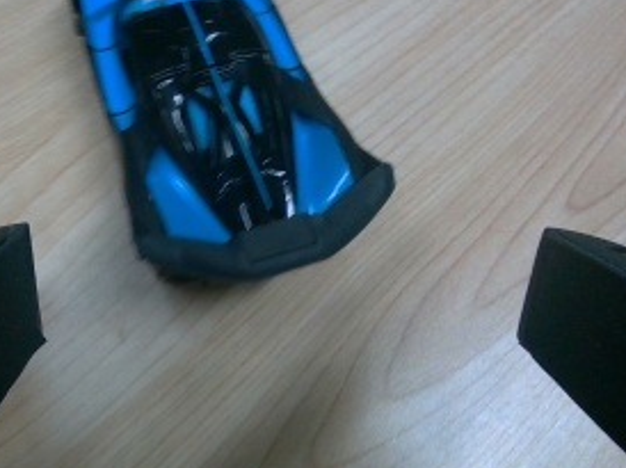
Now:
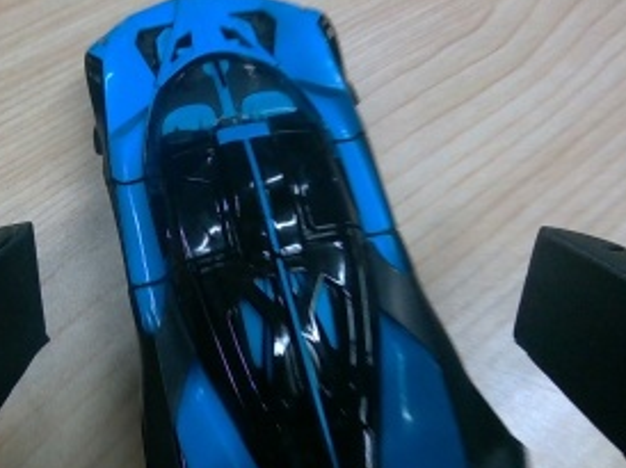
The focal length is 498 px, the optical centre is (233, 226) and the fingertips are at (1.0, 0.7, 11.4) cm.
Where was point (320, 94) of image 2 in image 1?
out of view
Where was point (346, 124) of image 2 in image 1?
[262, 3]
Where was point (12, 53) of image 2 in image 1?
out of view
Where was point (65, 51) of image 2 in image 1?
out of view
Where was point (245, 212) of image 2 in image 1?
[187, 46]
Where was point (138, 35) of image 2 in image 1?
out of view
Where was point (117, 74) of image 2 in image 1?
out of view
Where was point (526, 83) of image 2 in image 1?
out of view
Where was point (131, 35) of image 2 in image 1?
out of view
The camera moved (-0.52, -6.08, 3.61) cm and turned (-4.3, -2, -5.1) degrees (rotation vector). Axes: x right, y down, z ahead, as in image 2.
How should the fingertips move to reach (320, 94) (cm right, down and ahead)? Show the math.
In image 1: out of view, so can't triangulate
Estimated depth ≈ 12.3 cm
Right of the camera = (x - centre x) · depth / focal length = (320 - 233) · 12.3 / 498 = 2.1 cm
Down from the camera = (y - centre y) · depth / focal length = (94 - 226) · 12.3 / 498 = -3.3 cm
From the fingertips = (right, down, depth) - fingertips = (2.1, -3.3, 12.3) - (1.0, 0.7, 11.4) = (1.1, -4.0, 0.9) cm
Between the fingers? no
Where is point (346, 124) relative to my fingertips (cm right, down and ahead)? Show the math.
In image 1: (262, 3)
Lens distortion: small
Corrected for the turn = (262, 3) rotated by (4.3, 2, 5.1) degrees = (303, -40)
Disparity in y = -40 - 124 = -164 px
Pixels from centre = -40 - 226 = -266 px
Depth = (focal length · move down - pixels from centre · move ahead) / disparity = (498 · (-6.08) - (-266) · 3.61) / (-164) = (-3027.84 - (-960.26)) / (-164) = -2067.58 / (-164) = 12.6 cm
Right of the camera = (x - centre x) · depth / focal length = (346 - 233) · 12.6 / 498 = 2.9 cm
Down from the camera = (y - centre y) · depth / focal length = (124 - 226) · 12.6 / 498 = -2.6 cm
From the fingertips = (right, down, depth) - fingertips = (2.9, -2.6, 12.6) - (1.0, 0.7, 11.4) = (1.9, -3.3, 1.2) cm
Between the fingers? no
